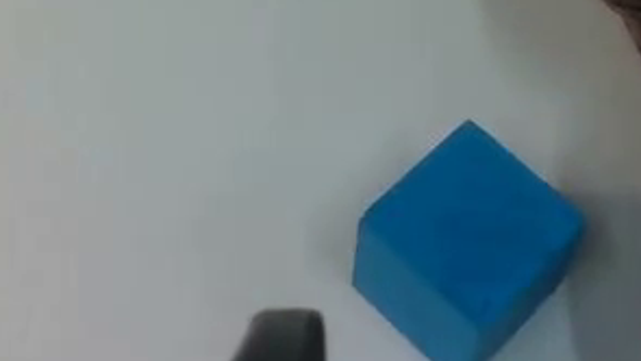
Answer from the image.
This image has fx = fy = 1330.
Estimate the blue cube's real width, not how big it looks in the image.
66 mm
Along the viewing direction, how far away is the blue cube?
386 mm
